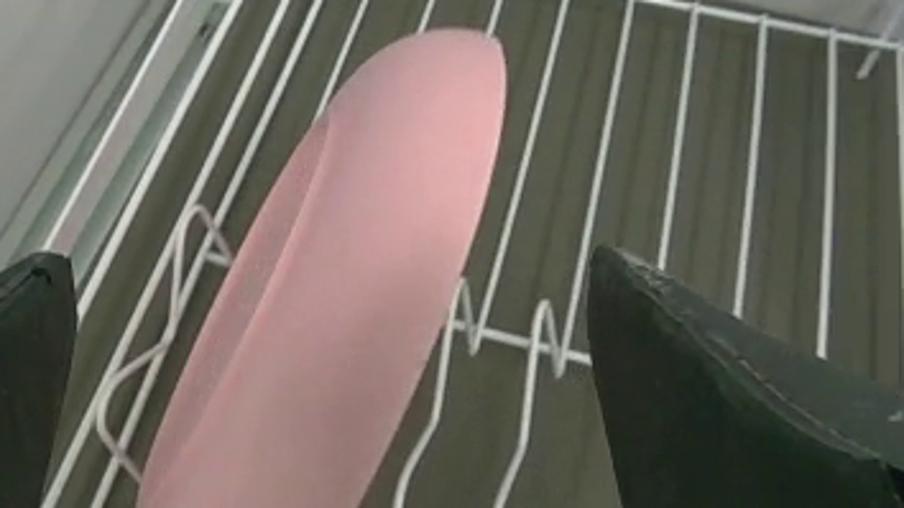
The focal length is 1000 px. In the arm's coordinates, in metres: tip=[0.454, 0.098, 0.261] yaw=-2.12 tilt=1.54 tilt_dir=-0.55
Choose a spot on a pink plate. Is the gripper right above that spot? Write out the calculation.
Pink plate: pixel (325, 317)
Spot straight below the gripper: (328, 444)
Error right in the image ≈ -0.001 m
Error up in the image ≈ 0.023 m
Image right, in the arm's axes = (cos(yaw), sin(yaw)) = (cos(-2.12), sin(-2.12)) = (-0.522, -0.853)
Image up, in the arm's axes = (-sin(yaw), cos(yaw)) = (0.853, -0.522)
Move = error right · image right + error up · image up = -0.001 · (-0.522, -0.853) + 0.023 · (0.853, -0.522) = (0.020, -0.011) m
Goal = tip + move = (0.454, 0.098) + (0.020, -0.011) = (0.474, 0.087) m
Distance to move = √(0.020² + (-0.011)²) = 0.023 m
Lined up (within 0.02 m)? 0.023 ≥ 0.02, so no
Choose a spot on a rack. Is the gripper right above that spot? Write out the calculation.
Rack: pixel (826, 131)
Spot straight below the gripper: (328, 444)
Error right in the image ≈ 0.219 m
Error up in the image ≈ 0.205 m
Image right, in the arm's axes = (cos(yaw), sin(yaw)) = (cos(-2.12), sin(-2.12)) = (-0.522, -0.853)
Image up, in the arm's axes = (-sin(yaw), cos(yaw)) = (0.853, -0.522)
Move = error right · image right + error up · image up = 0.219 · (-0.522, -0.853) + 0.205 · (0.853, -0.522) = (0.061, -0.294) m
Goal = tip + move = (0.454, 0.098) + (0.061, -0.294) = (0.515, -0.196) m
Distance to move = √(0.061² + (-0.294)²) = 0.300 m
Lined up (within 0.02 m)? 0.300 ≥ 0.02, so no
